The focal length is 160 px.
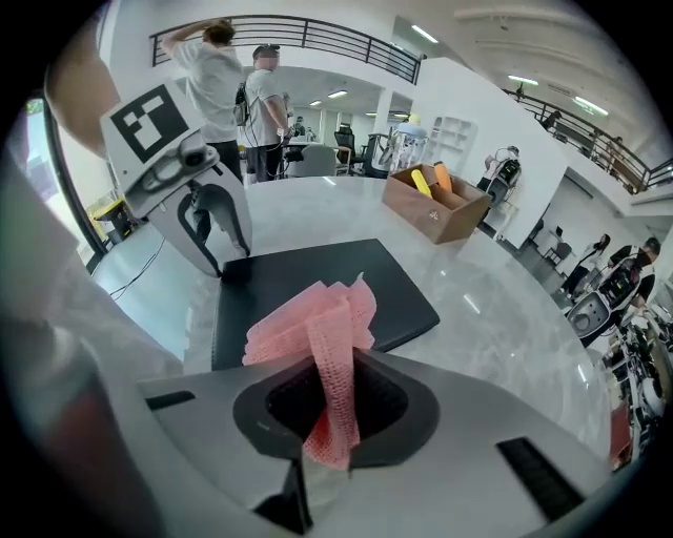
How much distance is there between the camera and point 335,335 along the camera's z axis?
84 millimetres

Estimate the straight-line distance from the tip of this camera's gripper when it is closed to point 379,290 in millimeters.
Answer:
89

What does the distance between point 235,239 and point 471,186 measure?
0.460m

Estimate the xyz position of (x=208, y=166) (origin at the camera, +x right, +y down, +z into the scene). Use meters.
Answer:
(-0.137, -0.109, 0.121)

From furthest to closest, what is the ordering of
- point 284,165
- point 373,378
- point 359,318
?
point 284,165 > point 359,318 > point 373,378

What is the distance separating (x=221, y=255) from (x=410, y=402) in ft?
0.860

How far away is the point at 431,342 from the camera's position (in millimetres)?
151

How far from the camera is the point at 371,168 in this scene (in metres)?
3.334

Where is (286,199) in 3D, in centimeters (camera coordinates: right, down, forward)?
(-12.7, -17.1, 35.2)

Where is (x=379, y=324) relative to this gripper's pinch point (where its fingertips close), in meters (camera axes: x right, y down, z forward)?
(0.045, -0.001, 0.038)

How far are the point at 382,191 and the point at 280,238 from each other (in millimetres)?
381

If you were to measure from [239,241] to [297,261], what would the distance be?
0.243 feet

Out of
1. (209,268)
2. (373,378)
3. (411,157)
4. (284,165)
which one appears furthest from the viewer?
(284,165)

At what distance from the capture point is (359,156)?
3296 millimetres

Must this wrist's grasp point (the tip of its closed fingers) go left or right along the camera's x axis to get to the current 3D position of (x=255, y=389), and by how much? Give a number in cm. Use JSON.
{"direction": "left", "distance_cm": 2.6}

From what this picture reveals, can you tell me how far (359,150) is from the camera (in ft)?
11.564

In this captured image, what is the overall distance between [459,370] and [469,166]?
4257 mm

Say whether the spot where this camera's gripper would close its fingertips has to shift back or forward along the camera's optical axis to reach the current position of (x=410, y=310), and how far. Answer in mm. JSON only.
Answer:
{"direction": "forward", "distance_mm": 51}

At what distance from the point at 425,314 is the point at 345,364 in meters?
0.115

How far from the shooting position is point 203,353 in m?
0.112

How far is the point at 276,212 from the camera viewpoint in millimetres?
301

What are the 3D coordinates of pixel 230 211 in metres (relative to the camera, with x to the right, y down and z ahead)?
(-0.126, -0.068, 0.157)

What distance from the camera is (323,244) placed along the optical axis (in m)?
0.241

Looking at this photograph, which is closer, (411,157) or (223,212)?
(223,212)

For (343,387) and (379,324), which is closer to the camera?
(343,387)

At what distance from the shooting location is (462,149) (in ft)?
8.083

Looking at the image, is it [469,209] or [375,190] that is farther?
[375,190]
